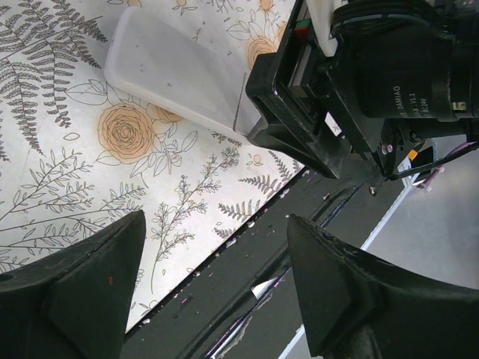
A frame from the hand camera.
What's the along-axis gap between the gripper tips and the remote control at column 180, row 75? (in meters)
0.120
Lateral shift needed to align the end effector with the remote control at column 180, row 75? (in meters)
left: 0.026
